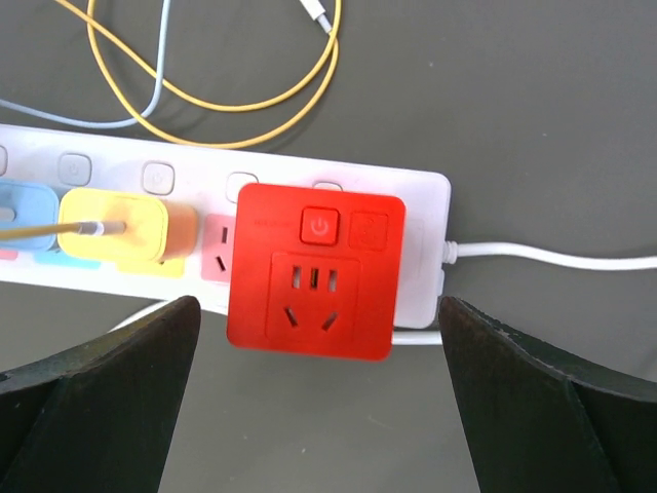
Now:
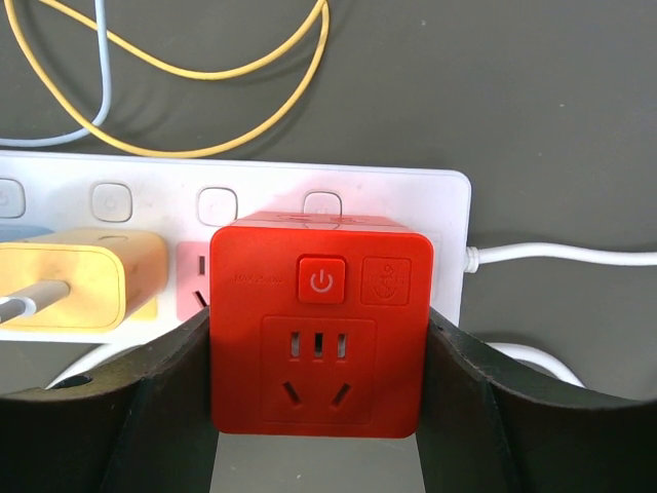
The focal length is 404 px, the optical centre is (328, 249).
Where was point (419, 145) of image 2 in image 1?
[413, 154]
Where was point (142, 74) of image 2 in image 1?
[187, 79]
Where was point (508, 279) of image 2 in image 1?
[487, 279]
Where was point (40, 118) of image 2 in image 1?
[99, 108]
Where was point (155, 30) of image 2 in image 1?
[202, 46]
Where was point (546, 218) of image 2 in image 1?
[522, 226]
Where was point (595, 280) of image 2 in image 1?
[566, 286]
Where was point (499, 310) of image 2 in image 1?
[478, 306]
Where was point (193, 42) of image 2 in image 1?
[232, 57]
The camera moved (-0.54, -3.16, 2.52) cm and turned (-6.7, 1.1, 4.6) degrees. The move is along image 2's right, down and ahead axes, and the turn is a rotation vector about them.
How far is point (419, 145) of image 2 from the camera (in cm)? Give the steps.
Match in image 1: (413, 154)
Lens distortion: small
Corrected for the turn = (413, 154) rotated by (6.7, -1.1, -4.6) degrees = (398, 96)
Disparity in y = 96 - 145 = -49 px
Pixels from centre = 96 - 249 = -153 px
Depth = (focal length × move down - pixels from centre × move ahead) / disparity = (404 × (-3.16) - (-153) × 2.52) / (-49) = (-1276.64 - (-385.56)) / (-49) = -891.08 / (-49) = 18.2 cm
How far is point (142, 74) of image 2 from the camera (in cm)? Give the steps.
Match in image 1: (187, 79)
Lens distortion: small
Corrected for the turn = (187, 79) rotated by (6.7, -1.1, -4.6) degrees = (154, 32)
Disparity in y = 32 - 74 = -42 px
Pixels from centre = 32 - 249 = -217 px
Depth = (focal length × move down - pixels from centre × move ahead) / disparity = (404 × (-3.16) - (-217) × 2.52) / (-42) = (-1276.64 - (-546.84)) / (-42) = -729.8 / (-42) = 17.4 cm
